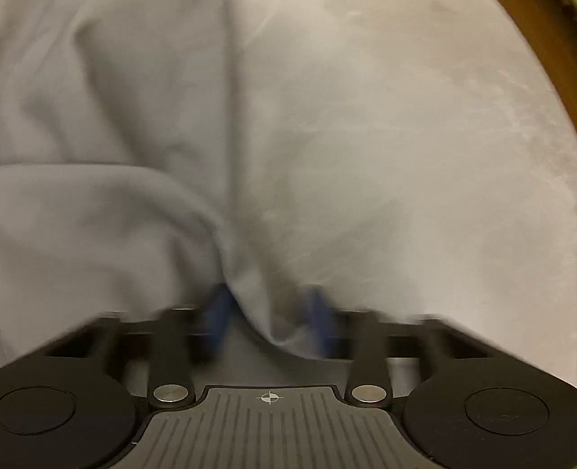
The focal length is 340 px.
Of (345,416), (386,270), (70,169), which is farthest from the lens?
(386,270)

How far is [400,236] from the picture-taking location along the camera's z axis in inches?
8.41

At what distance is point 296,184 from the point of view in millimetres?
212

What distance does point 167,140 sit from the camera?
17.9cm

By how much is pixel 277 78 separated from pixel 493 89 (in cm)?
19.1

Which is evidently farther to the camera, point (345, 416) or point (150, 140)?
point (150, 140)

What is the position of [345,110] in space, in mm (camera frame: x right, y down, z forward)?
(41, -86, 222)

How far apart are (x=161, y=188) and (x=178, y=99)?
58mm

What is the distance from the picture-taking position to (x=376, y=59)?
229mm

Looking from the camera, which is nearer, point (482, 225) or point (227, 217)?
point (227, 217)

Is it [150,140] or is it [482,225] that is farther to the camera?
[482,225]

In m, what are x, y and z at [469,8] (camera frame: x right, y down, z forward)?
(0.188, -0.227, 0.249)

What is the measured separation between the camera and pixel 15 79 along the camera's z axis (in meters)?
0.169

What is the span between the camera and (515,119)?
0.767 feet

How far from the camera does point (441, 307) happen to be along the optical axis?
209mm

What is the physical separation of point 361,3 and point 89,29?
220 mm

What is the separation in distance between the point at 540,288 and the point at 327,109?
8.77 inches

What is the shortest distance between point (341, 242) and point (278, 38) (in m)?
0.159

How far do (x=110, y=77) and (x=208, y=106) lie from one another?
2.72 inches

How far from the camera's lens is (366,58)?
0.228 meters

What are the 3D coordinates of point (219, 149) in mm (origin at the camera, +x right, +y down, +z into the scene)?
(-38, -47, 182)

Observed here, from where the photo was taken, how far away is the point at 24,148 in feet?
0.533

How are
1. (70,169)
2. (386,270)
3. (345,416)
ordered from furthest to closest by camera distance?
(386,270) > (70,169) > (345,416)
